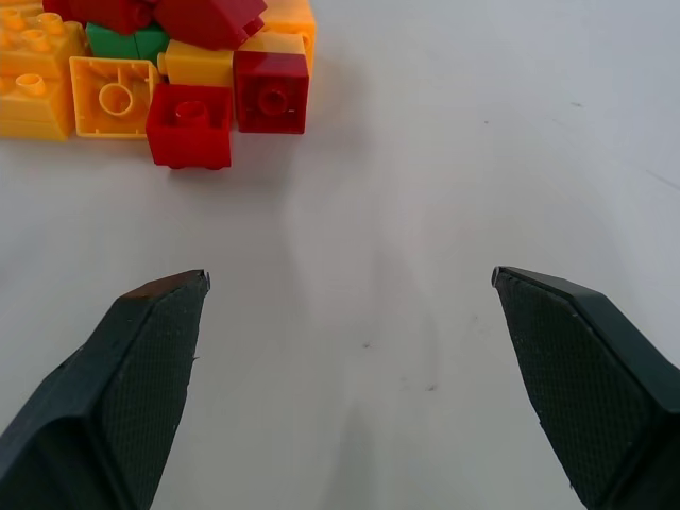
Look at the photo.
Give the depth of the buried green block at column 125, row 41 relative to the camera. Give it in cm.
16.9 cm
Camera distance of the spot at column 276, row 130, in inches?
7.4 in
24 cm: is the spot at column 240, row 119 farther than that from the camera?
No
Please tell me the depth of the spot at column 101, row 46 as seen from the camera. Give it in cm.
16.8 cm
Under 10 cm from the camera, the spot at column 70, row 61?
No
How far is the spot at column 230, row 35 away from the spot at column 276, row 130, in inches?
1.7 in
